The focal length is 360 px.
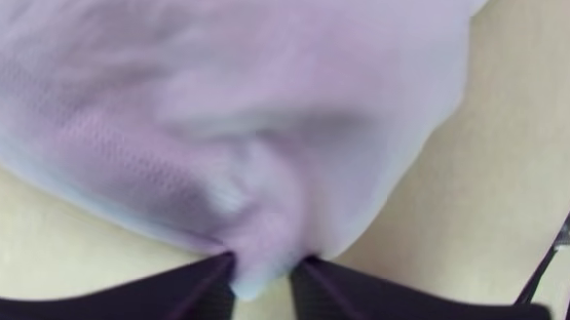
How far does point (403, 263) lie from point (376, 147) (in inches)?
2.25

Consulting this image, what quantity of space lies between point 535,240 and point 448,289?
0.094 meters

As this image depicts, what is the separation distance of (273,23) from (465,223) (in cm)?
12.9

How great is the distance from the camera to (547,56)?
0.160 m

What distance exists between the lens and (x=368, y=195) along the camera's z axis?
12.8 cm

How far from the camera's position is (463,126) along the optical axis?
0.140 meters

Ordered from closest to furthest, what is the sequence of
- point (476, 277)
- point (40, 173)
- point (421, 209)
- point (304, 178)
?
point (40, 173), point (304, 178), point (421, 209), point (476, 277)

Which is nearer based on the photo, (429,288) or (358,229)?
(358,229)

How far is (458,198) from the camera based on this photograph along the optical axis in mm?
150

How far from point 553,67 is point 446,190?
0.383ft

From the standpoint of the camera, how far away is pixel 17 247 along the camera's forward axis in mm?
85

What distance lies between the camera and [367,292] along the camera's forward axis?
6.6 centimetres

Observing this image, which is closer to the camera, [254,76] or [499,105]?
[254,76]

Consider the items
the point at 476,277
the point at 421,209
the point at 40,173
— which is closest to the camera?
the point at 40,173

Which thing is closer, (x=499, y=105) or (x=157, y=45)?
(x=157, y=45)

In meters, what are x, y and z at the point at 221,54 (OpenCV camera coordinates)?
(-0.018, -0.031, 0.099)

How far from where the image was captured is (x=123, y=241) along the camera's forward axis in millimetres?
99

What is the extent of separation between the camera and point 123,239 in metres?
0.099

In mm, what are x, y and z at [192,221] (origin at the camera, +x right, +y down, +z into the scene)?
(-28, 18, 104)

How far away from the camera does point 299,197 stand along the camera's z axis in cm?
11.2

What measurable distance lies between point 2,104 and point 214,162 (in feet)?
0.220

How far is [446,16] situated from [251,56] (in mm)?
84

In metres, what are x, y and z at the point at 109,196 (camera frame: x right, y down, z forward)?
(-0.051, 0.010, 0.094)
